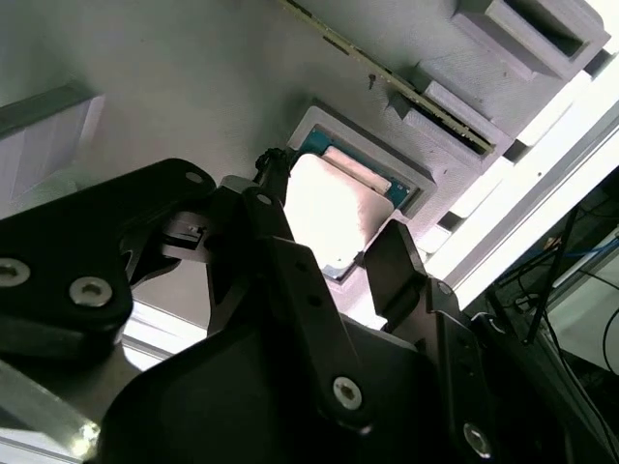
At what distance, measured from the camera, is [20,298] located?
0.194 ft

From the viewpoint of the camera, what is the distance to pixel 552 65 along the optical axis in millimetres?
111

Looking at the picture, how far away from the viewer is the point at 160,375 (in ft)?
0.206

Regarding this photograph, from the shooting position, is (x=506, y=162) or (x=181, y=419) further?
(x=506, y=162)

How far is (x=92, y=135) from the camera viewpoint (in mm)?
153

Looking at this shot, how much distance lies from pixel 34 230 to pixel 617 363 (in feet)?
5.379

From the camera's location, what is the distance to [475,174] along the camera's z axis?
0.505 feet

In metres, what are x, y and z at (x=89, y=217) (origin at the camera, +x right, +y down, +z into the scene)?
(-0.046, -0.002, 0.080)

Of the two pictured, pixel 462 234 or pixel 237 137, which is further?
pixel 462 234

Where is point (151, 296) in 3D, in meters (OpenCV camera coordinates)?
(-0.081, 0.035, 0.198)

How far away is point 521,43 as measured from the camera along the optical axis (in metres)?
0.109

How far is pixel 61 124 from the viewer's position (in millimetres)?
129

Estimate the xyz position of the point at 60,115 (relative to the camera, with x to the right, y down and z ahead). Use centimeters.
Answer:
(-8.2, -3.8, 12.6)

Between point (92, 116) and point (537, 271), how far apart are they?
3.993 feet

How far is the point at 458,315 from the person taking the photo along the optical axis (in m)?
0.112

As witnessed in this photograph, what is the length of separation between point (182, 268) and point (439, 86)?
139 millimetres

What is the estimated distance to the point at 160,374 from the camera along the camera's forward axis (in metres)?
0.063

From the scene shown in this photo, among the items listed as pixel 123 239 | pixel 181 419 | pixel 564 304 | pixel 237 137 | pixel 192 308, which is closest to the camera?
pixel 181 419

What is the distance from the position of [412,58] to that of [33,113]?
0.411 feet

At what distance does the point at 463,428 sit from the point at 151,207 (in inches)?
3.18

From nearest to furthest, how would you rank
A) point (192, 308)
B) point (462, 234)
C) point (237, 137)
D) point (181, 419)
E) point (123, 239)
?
point (181, 419)
point (123, 239)
point (237, 137)
point (462, 234)
point (192, 308)

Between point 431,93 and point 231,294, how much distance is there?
84 mm

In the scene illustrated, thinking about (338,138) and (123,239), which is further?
(338,138)
